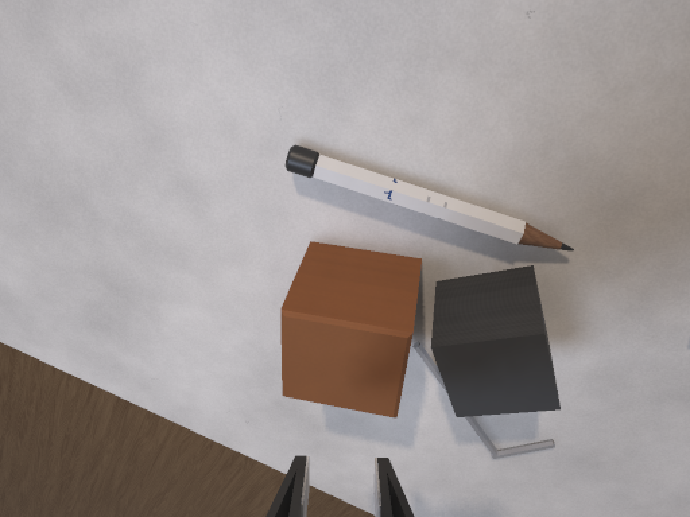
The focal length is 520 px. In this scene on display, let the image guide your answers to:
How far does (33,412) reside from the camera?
1565 millimetres

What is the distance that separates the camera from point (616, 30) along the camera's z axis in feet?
0.430

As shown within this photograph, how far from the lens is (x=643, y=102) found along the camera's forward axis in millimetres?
140

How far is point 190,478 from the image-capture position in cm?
161.6

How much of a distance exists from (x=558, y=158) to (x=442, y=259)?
0.163 ft

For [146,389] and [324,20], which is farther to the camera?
[146,389]

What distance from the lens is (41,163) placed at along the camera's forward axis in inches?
7.46

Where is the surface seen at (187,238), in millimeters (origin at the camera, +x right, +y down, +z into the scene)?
(-59, -7, 197)

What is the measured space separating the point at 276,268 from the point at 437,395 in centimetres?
8.8

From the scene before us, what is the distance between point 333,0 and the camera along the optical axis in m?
0.139

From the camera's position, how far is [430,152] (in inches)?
6.26

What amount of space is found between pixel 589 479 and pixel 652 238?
0.424 ft

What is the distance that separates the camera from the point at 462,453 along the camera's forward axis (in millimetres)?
241

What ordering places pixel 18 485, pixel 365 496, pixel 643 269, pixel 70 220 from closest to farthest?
pixel 643 269 < pixel 70 220 < pixel 365 496 < pixel 18 485

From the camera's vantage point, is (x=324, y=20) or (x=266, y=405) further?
(x=266, y=405)

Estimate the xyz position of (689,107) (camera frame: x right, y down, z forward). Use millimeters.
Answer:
(91, -40, 138)

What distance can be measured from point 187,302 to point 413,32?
0.453 ft
